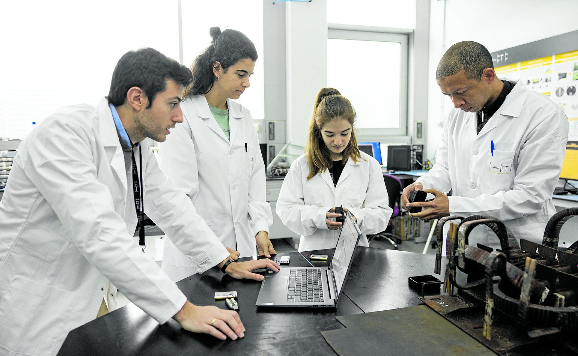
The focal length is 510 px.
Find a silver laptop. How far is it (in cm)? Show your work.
Pixel: (313, 277)
Edge pixels: (258, 306), (359, 235)
Apparent span = √((359 - 258)² + (306 - 235)²) = 123 px
Actual span ≈ 35.8 cm
Depth = focal length · actual span / apparent span = 510 · 35.8 / 123 = 148.4 cm
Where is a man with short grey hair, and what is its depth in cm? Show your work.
Pixel: (494, 150)
Edge pixels: (476, 43), (499, 247)
Apparent span = √((499 - 476)² + (247 - 43)²) = 205 px
Actual span ≈ 74.6 cm
Depth = focal length · actual span / apparent span = 510 · 74.6 / 205 = 185.6 cm
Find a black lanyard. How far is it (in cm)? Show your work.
Pixel: (138, 196)
Edge pixels: (139, 146), (143, 251)
Apparent span = √((143 - 139)² + (251 - 146)²) = 105 px
Actual span ≈ 32.2 cm
Depth = focal length · actual span / apparent span = 510 · 32.2 / 105 = 156.4 cm
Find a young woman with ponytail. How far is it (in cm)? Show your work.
Pixel: (219, 154)
Edge pixels: (218, 27), (233, 259)
Apparent span = √((233 - 218)² + (259 - 27)²) = 232 px
Actual span ≈ 89.1 cm
Depth = focal length · actual span / apparent span = 510 · 89.1 / 232 = 195.9 cm
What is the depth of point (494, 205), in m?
1.78
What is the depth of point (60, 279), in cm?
138.5
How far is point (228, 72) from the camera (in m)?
1.91
